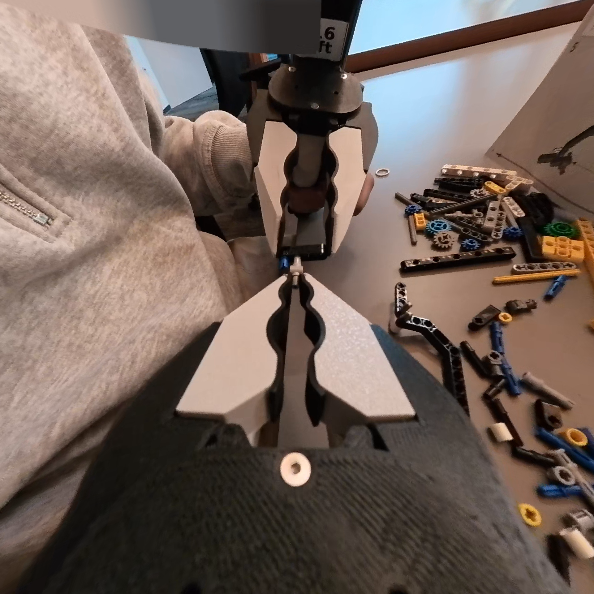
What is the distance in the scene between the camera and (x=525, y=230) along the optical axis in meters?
0.21

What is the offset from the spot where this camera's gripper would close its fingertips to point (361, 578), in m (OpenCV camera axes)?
(0.010, 0.057, -0.115)

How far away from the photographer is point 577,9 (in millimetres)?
515

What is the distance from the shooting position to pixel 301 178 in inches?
9.04

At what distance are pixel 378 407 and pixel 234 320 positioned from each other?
5.8 centimetres

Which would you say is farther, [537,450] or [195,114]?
[195,114]

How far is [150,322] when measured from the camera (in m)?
0.16

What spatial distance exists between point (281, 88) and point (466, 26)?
687 mm

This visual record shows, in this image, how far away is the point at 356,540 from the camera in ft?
0.14

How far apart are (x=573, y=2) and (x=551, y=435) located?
885 millimetres

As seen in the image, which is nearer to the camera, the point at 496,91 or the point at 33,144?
the point at 33,144

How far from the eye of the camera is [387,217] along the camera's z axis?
265mm

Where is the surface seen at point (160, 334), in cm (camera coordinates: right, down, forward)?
(-8.3, 2.3, 15.1)

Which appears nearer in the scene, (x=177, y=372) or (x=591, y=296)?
(x=177, y=372)

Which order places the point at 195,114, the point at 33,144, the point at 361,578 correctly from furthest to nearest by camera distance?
the point at 195,114
the point at 33,144
the point at 361,578

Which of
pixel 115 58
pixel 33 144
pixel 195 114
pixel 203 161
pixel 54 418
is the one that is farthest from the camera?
pixel 195 114

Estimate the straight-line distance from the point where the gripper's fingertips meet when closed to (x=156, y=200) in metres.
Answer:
0.16

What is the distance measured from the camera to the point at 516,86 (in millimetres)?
391

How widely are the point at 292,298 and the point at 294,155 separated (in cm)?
11.2

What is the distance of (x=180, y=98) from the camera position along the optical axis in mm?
3394

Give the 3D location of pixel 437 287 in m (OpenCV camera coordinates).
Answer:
(0.115, -0.008, 0.203)

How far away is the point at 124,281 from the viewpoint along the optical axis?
0.573 ft

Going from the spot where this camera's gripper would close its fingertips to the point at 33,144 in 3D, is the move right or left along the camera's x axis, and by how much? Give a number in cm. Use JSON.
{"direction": "left", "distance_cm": 15.6}

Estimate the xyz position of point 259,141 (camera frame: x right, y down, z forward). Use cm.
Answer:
(-2.7, -10.9, 17.6)

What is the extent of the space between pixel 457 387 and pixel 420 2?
1288 mm

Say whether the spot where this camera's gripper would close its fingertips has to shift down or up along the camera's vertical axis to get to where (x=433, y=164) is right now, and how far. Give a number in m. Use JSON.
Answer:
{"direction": "up", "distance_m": 0.150}

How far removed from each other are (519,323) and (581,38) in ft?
0.88
